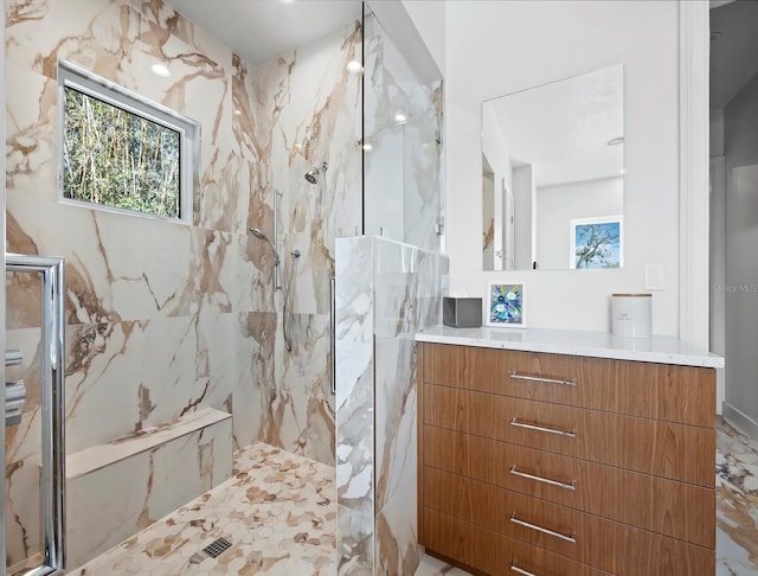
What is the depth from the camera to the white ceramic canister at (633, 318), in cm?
146.7
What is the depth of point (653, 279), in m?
1.569
